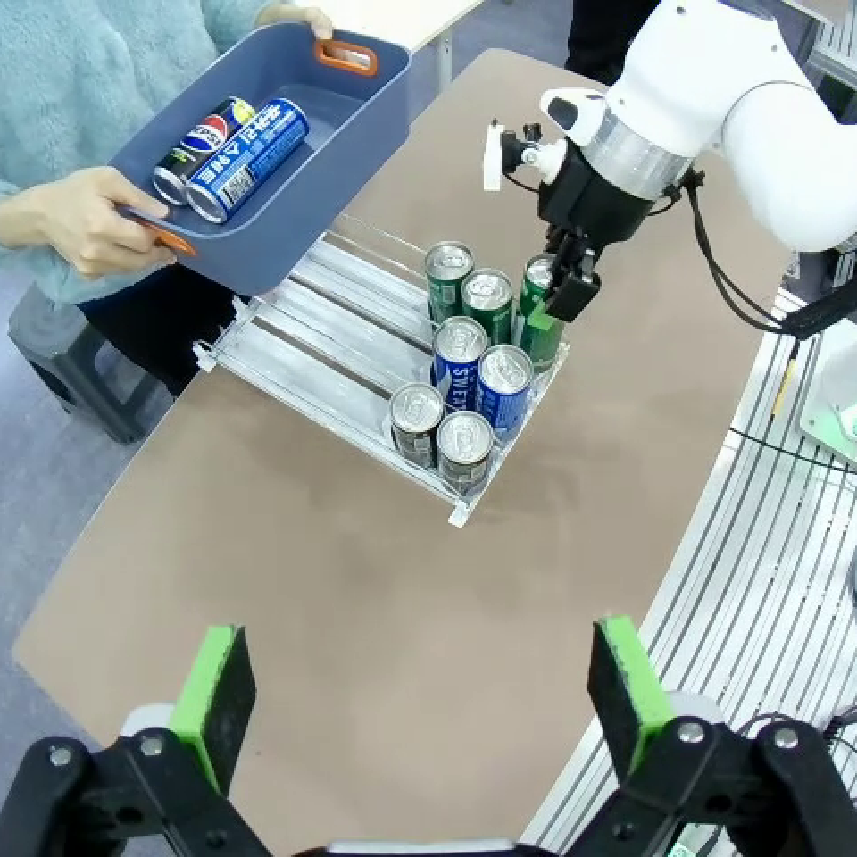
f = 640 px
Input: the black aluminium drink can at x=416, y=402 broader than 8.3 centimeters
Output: No.
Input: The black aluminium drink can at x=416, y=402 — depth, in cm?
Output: 60.1 centimeters.
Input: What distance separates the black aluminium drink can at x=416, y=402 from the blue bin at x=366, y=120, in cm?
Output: 27.3 centimeters.
